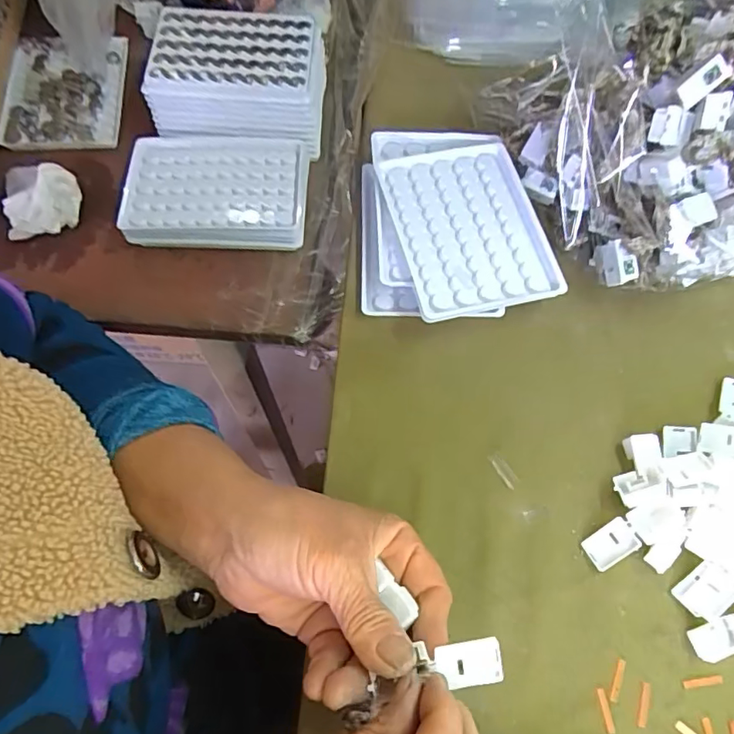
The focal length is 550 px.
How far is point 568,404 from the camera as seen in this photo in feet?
1.093

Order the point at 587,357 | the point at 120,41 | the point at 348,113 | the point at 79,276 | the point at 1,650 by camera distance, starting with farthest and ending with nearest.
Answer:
1. the point at 120,41
2. the point at 348,113
3. the point at 79,276
4. the point at 587,357
5. the point at 1,650

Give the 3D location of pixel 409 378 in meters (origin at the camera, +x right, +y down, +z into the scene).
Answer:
(0.029, 0.010, 0.351)

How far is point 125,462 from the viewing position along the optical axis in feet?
0.956

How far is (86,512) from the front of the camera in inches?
9.53

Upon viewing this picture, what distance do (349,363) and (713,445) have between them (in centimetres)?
22.9

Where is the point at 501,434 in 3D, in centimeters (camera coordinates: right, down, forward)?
(8.3, 4.3, 32.6)

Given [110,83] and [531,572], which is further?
[110,83]

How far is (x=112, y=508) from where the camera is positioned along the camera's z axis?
10.00 inches

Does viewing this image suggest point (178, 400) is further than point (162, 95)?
No

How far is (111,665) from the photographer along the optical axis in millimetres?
260

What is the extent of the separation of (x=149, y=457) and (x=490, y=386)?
19.9cm

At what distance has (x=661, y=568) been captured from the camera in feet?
0.922

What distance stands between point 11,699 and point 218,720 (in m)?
0.147

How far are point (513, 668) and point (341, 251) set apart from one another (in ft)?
1.050

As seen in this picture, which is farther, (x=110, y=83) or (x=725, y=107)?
(x=110, y=83)

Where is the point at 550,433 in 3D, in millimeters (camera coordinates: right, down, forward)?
(114, 42, 325)

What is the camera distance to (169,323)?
42.8 centimetres

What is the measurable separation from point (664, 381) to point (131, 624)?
0.340 metres

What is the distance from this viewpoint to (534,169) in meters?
0.398

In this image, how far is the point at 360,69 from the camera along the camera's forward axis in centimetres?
50.1

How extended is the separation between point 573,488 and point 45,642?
272 millimetres

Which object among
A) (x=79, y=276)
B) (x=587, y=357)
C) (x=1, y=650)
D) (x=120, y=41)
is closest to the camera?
(x=1, y=650)
